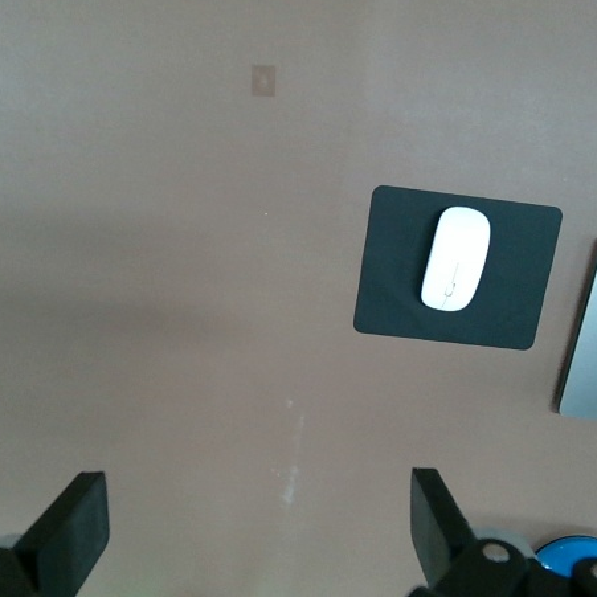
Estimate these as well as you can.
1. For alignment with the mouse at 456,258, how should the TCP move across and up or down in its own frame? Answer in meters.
right by 0.181 meters / up by 0.057 meters
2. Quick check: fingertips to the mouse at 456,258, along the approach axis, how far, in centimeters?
38.5 centimeters
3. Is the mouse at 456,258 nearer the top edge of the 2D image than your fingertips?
yes
